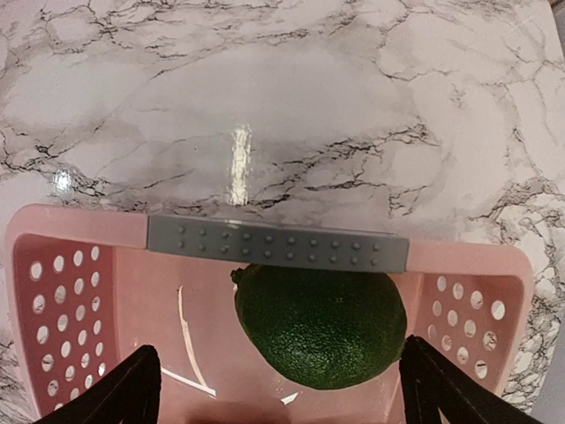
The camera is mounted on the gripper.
**Question:** Let me know the depth of the point at [363, 151]. Tell me briefly.
**Answer:** Around 16.9 centimeters.

**Question:** Any idea how far the point at [124, 49] is from the point at [343, 291]? Tell me briefly.
**Answer:** ~19.1 centimeters

**Question:** Between the point at [84, 382] and the point at [484, 77], what's closest to the camera? Tell me briefly.
**Answer:** The point at [84, 382], it seems.

